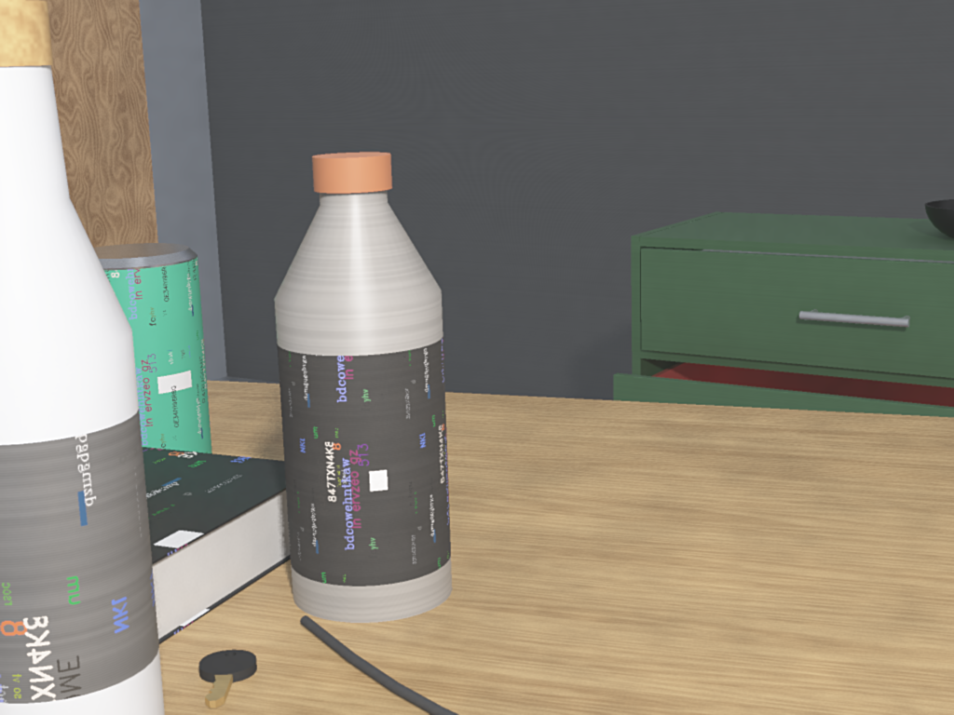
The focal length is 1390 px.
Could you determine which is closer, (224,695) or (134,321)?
(224,695)

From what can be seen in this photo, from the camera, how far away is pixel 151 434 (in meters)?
0.691

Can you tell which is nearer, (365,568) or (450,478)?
(365,568)

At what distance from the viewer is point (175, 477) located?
2.038 feet

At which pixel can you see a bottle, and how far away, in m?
(363, 406), 0.519 m

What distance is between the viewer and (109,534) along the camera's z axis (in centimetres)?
39.0

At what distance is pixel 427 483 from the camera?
0.537 metres

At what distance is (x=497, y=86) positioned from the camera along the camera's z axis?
4.206m

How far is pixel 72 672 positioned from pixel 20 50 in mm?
171

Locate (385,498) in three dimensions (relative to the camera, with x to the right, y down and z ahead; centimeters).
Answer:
(-3.5, 5.4, 52.7)

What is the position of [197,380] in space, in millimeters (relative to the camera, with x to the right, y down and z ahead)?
(-142, 12, 706)

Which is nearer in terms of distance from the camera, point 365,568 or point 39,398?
point 39,398

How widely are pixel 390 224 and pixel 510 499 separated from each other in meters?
0.201

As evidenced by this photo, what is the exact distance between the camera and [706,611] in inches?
21.17

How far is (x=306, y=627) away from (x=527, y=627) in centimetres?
8.5

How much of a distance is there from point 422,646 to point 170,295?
0.256 metres

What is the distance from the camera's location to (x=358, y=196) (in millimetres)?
522

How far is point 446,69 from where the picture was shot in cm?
429.0
